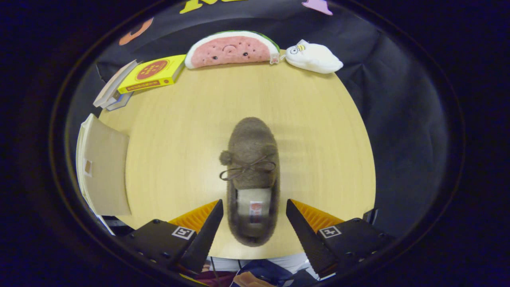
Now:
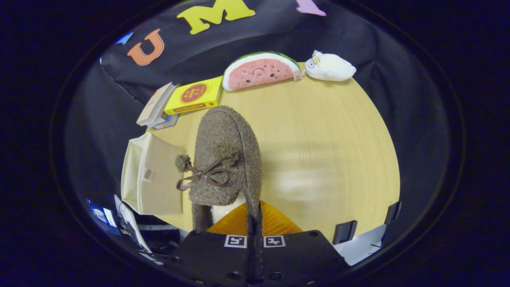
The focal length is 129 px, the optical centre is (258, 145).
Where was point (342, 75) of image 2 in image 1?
[326, 67]
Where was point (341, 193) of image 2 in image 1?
[314, 202]
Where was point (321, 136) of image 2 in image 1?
[293, 130]
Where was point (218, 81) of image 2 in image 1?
[181, 58]
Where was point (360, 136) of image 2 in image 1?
[338, 135]
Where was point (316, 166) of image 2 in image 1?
[285, 167]
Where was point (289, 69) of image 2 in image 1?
[267, 51]
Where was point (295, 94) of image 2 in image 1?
[266, 78]
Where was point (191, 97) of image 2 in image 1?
[147, 74]
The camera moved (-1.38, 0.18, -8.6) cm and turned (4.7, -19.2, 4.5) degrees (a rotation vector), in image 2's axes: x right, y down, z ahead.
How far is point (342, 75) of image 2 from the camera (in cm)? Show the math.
Match in image 1: (326, 67)
Lens distortion: too large to triangulate
Depth by eye ≈ 32.1 cm
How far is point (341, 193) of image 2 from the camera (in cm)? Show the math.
Match in image 1: (314, 202)
Lens distortion: too large to triangulate
Depth by eye ≈ 24.2 cm
